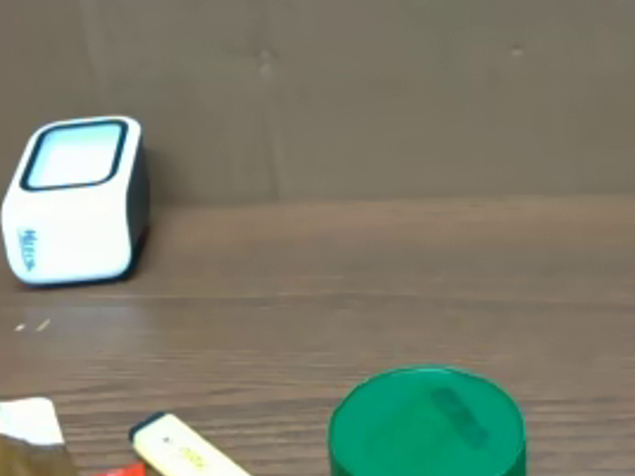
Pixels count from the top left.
If I drew a straight line from the point at [346, 105] to the point at [24, 362], how long would it be (cm)? Number only. -> 30.6
distance from camera to the point at [405, 205] (cm)? Number only. -> 62.0
I'd like the distance from the camera to the point at [415, 113]. Use cm. Number only. -> 60.4
What distance is the point at [5, 34] from the camera at (cm)? Number only. -> 64.1
What's the range from the camera to the point at [588, 405] (cm)? Number only. -> 38.1
Compared with the point at [24, 362], is the point at [500, 158] closer to the camera? -> No
What's the range from the camera to the point at [346, 105] (cm)? Number only. -> 61.2
